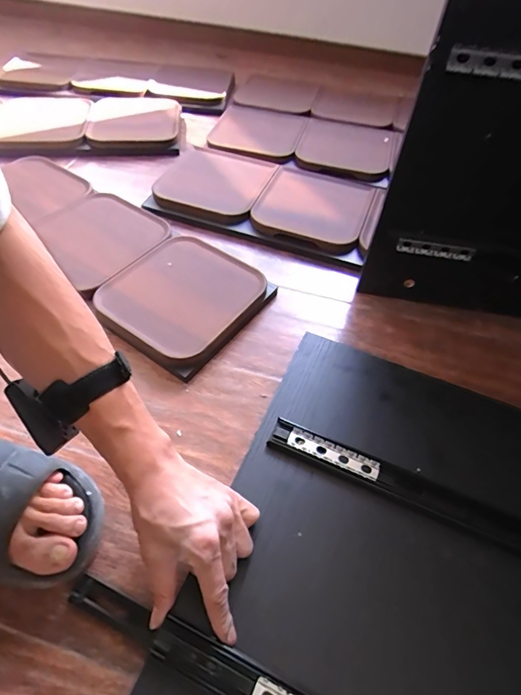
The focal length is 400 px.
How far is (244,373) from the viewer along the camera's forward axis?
0.536 meters

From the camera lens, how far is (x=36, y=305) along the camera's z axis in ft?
1.014

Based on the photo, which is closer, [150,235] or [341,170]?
[150,235]

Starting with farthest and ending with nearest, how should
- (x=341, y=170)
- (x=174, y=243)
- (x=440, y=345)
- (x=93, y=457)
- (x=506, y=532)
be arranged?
(x=341, y=170) → (x=174, y=243) → (x=440, y=345) → (x=93, y=457) → (x=506, y=532)

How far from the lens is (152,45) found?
46.42 inches

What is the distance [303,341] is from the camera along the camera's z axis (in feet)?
1.768

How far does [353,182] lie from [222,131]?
0.344m

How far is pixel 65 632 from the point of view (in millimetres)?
361

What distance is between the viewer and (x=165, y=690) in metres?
0.319

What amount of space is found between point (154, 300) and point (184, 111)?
2.018ft

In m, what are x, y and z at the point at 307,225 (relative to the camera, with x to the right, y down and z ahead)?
(0.081, -0.211, 0.693)

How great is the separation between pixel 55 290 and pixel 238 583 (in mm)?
300

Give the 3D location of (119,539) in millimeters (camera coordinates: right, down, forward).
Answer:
(-143, 195, 408)

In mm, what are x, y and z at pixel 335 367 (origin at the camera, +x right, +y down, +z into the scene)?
(95, 25, 512)

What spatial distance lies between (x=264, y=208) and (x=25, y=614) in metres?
0.625

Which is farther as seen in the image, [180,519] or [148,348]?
[148,348]

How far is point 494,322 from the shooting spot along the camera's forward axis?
0.597 metres

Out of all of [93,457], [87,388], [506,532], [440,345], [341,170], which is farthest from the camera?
[341,170]

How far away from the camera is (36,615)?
368 millimetres

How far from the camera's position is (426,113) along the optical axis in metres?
0.514

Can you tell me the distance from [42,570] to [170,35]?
56.68 inches

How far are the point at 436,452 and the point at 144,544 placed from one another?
1.020 ft

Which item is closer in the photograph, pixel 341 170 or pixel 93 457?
pixel 93 457
